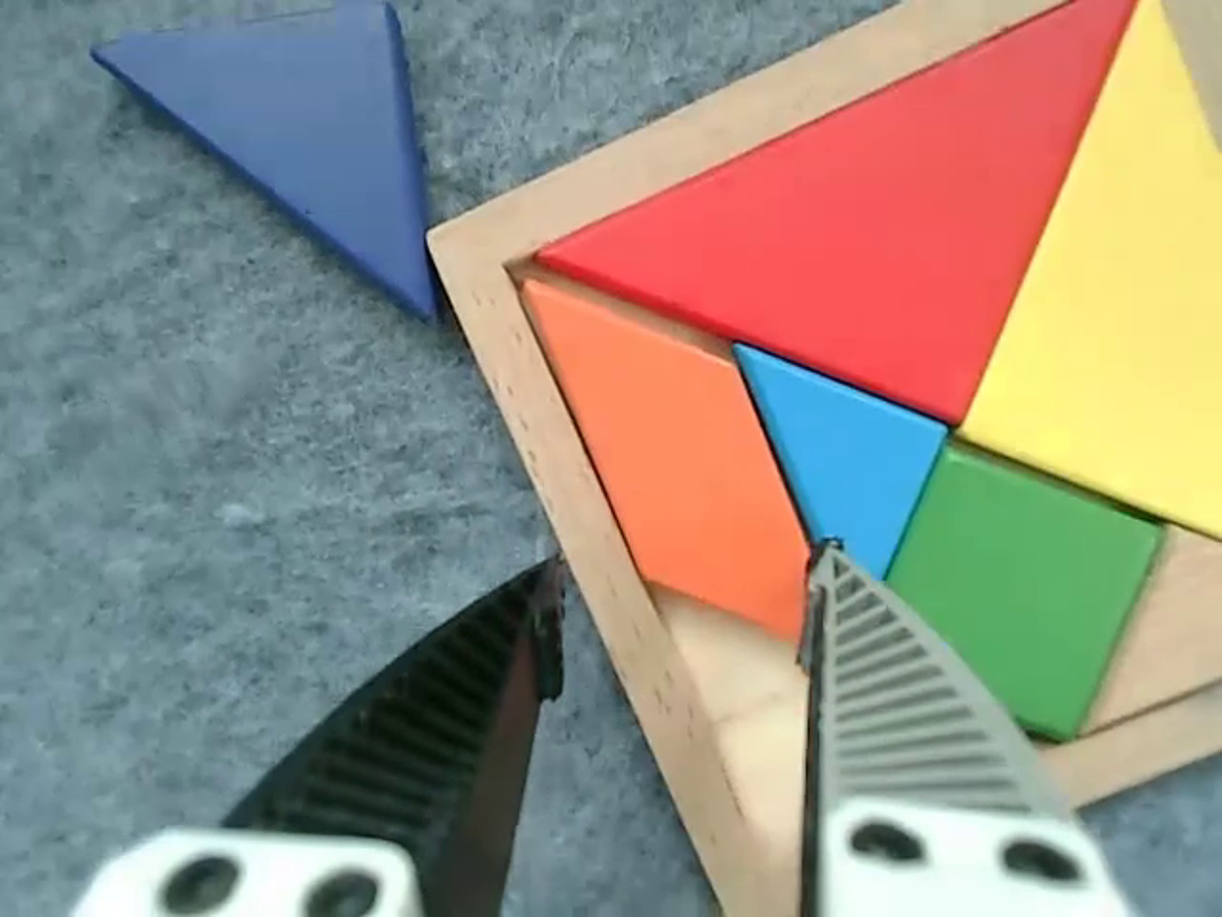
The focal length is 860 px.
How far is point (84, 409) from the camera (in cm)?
14.3
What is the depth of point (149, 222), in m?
0.140
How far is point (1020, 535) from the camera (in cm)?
12.7
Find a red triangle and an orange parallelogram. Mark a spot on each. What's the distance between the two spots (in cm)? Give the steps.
Red triangle: pixel (860, 230), depth ≈ 12.5 cm
Orange parallelogram: pixel (671, 459), depth ≈ 12.9 cm
Offset in the image plane ≈ 4.3 cm
Depth offset = 12.9 - 12.5 = 0.4 cm
Straight-line distance = sqrt(offset in the image plane^2 + depth offset^2) = sqrt(4.3^2 + 0.4^2) = 4.3 cm
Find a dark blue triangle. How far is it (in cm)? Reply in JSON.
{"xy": [306, 125], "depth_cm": 12.8}
